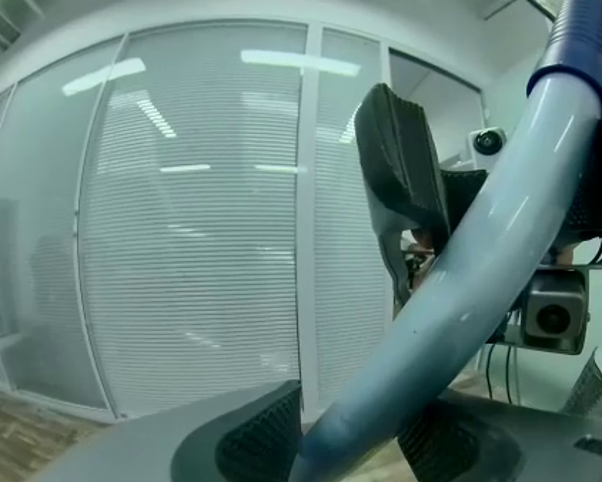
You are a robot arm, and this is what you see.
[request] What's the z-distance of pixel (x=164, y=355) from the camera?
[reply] 40.3 in
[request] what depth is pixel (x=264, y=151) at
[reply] 44.9 in
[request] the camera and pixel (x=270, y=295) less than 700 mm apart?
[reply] No
